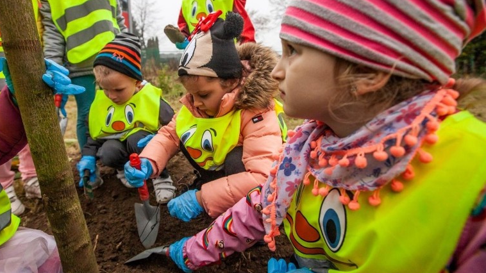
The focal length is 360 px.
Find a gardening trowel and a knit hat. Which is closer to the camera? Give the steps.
Gardening trowel: pixel (145, 211), depth ≈ 107.9 cm
Knit hat: pixel (213, 48), depth ≈ 93.9 cm
Depths: 93.9 < 107.9
Answer: knit hat
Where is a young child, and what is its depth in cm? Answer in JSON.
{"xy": [218, 120], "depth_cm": 100.5}
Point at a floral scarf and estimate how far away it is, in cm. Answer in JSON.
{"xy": [354, 156], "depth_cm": 54.3}
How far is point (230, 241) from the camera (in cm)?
76.7
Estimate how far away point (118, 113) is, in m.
1.279
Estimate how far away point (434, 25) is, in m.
0.486
